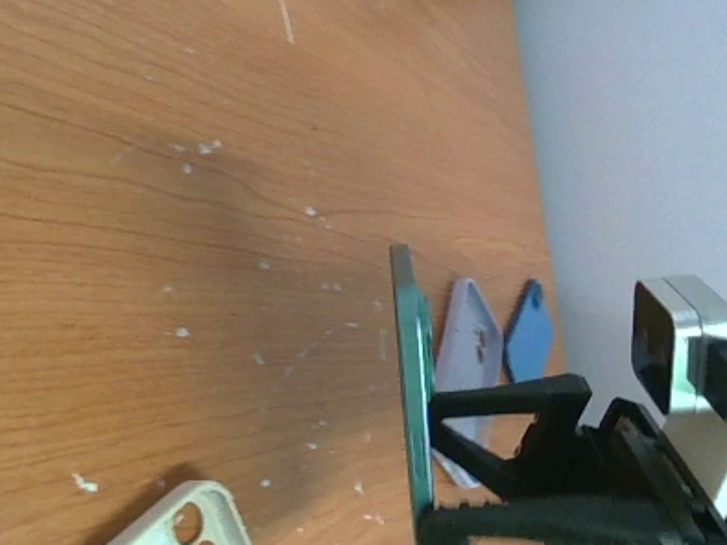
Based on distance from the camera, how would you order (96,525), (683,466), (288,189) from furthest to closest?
(288,189), (683,466), (96,525)

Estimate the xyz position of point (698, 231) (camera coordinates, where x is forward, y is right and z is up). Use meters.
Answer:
(0.785, 0.368, 0.044)

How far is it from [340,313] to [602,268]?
518 mm

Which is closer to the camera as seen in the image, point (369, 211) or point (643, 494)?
point (643, 494)

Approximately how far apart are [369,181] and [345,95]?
2.14 inches

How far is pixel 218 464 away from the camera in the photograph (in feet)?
0.965

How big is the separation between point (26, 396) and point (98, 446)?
1.25 inches

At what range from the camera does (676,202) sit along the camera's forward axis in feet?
2.623

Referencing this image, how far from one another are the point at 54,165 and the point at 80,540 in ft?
0.415

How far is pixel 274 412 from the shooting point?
0.333 meters

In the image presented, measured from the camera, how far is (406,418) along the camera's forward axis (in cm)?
23.9

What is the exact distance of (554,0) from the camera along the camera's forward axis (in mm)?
888

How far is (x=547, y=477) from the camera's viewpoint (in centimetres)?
32.0

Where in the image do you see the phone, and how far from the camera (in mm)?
(412,455), 241 mm

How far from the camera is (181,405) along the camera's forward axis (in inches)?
11.14

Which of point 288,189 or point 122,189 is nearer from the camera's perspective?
point 122,189

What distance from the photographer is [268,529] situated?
313mm

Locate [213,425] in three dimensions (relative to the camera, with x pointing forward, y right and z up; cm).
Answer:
(29.7, -6.2, -6.3)
